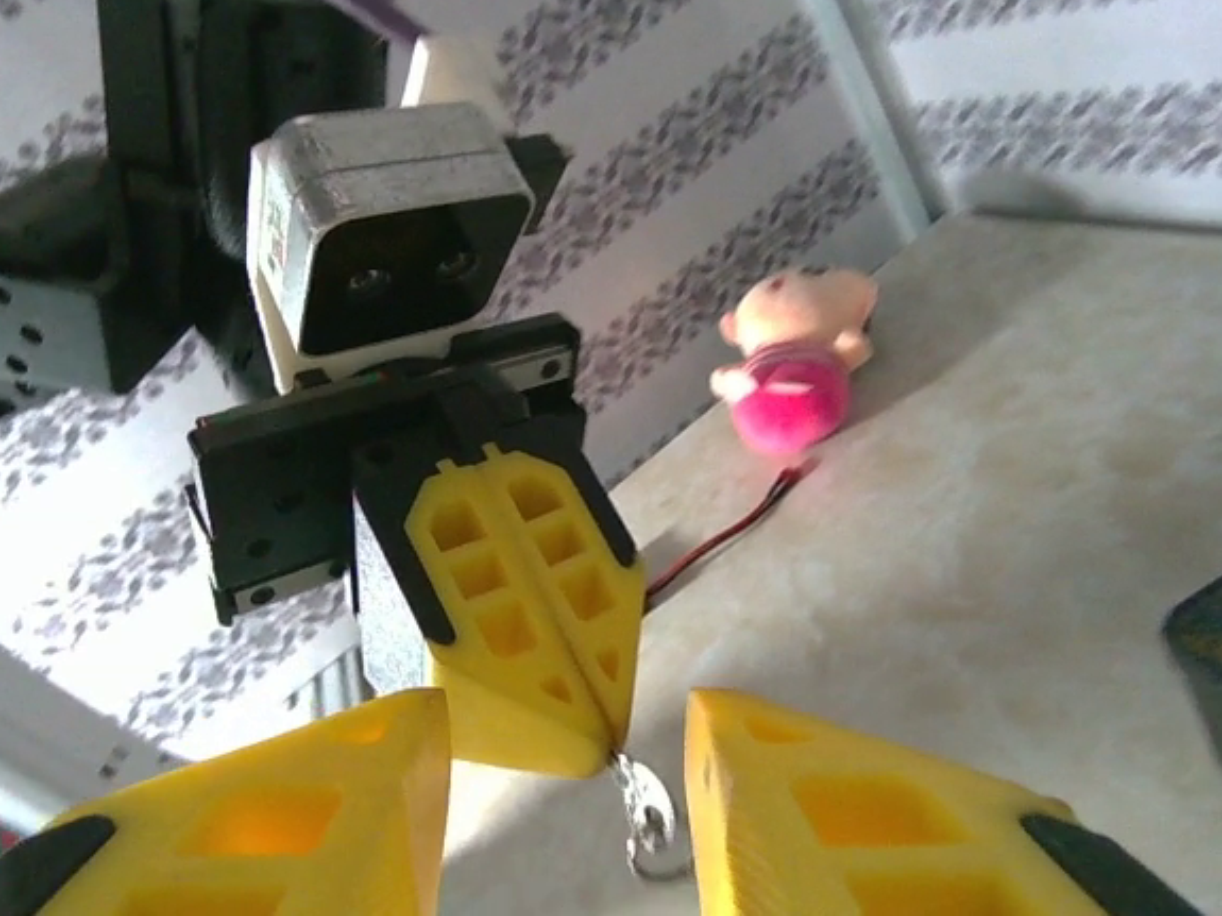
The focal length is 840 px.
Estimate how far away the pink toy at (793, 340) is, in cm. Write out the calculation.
Real size ≈ 15.4 cm
Opposite edges: (781, 453), (802, 271)
Size in the image = sqrt((802 - 781)^2 + (453 - 271)^2) = 183 px
Depth = focal length * real size / size in the image = 840 * 15.4 / 183 = 70.7 cm
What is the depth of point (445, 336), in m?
0.21
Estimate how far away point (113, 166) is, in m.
0.23
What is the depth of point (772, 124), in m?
0.80
